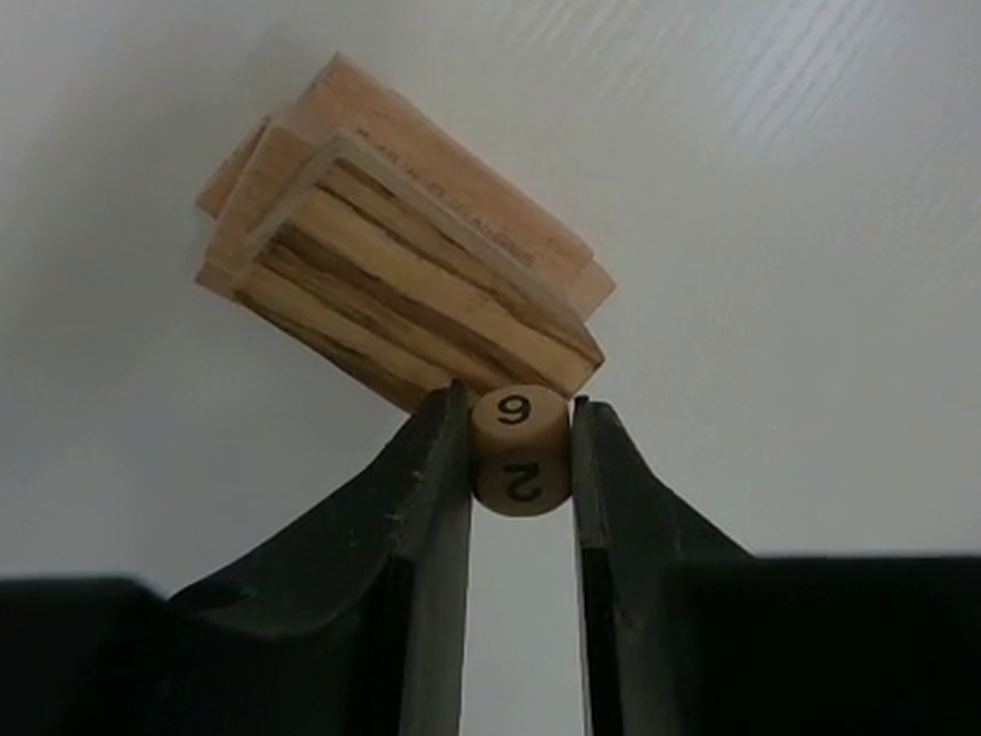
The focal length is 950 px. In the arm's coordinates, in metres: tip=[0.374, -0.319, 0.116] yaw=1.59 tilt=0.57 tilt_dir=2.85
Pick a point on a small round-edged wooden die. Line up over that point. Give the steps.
Small round-edged wooden die: pixel (518, 448)
Where the gripper would land: (524, 414)
Offset right in the picture ≈ -0.003 m
Offset up in the picture ≈ -0.001 m
Picture right, in the arm's axes = (cos(yaw), sin(yaw)) = (cos(1.59), sin(1.59)) = (-0.019, 1.000)
Picture up, in the arm's axes = (-sin(yaw), cos(yaw)) = (-1.000, -0.019)
Move = offset right · picture right + offset up · picture up = -0.003 · (-0.019, 1.000) + (-0.001) · (-1.000, -0.019) = (0.001, -0.003) m
Goal = tip + move = (0.374, -0.319) + (0.001, -0.003) = (0.375, -0.322) m
Distance to move = √(0.001² + (-0.003)²) = 0.003 m
Already lined up (within 0.02 m)? 0.003 < 0.02, so yes
